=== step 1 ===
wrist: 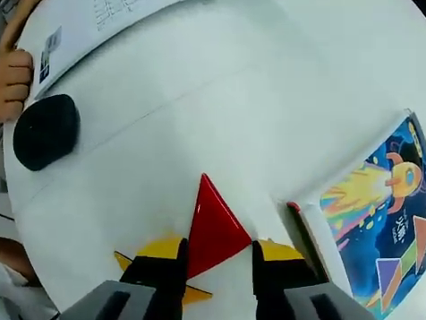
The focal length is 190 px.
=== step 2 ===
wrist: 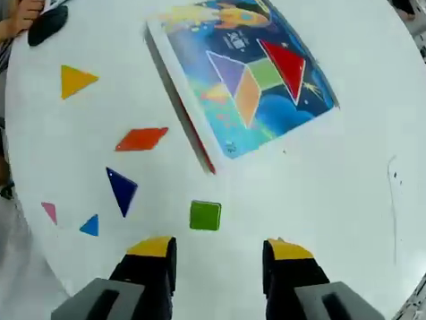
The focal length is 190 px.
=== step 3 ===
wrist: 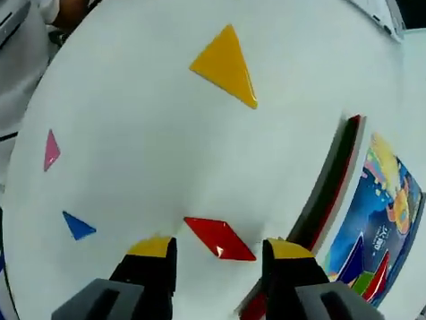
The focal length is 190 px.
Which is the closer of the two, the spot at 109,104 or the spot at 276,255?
spot at 276,255
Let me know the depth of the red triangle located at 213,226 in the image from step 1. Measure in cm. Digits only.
12.1
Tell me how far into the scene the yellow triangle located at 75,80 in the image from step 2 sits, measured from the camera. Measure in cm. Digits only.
18.2
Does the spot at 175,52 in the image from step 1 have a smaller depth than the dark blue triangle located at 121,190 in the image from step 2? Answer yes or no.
yes
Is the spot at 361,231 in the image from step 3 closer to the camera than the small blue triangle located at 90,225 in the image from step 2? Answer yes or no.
yes
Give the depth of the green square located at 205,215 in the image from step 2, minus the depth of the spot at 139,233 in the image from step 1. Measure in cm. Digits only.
7.2
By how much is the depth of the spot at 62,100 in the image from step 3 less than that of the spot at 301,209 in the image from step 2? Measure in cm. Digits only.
7.9
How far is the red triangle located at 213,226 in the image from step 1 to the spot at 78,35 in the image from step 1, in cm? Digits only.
23.3
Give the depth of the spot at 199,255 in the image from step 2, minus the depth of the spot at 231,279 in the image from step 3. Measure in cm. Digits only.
6.6
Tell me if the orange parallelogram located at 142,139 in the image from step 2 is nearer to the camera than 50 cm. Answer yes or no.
yes
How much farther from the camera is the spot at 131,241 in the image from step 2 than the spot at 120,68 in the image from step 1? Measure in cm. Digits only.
5.0
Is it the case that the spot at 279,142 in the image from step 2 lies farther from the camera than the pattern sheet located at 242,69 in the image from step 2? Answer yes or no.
yes
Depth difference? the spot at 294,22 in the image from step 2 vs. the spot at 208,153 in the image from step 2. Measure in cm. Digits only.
4.3
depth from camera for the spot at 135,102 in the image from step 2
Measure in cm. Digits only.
19.0
